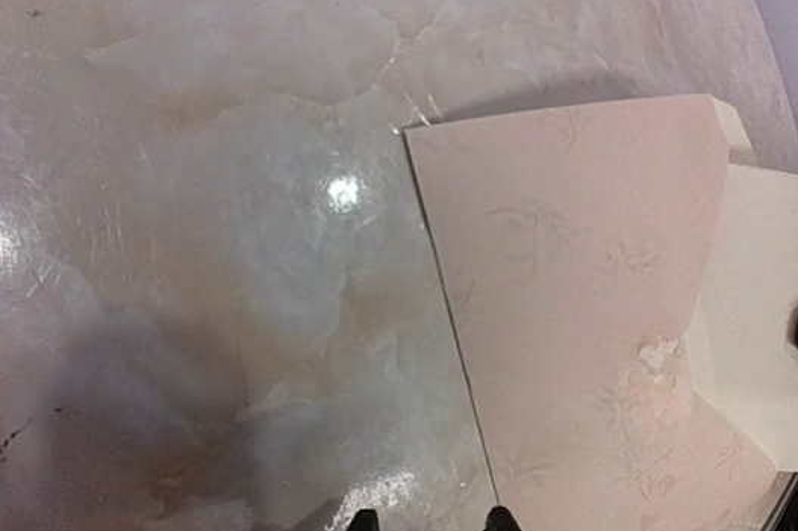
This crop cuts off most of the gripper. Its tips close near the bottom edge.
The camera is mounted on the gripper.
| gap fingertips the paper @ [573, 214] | 9.3 centimetres |
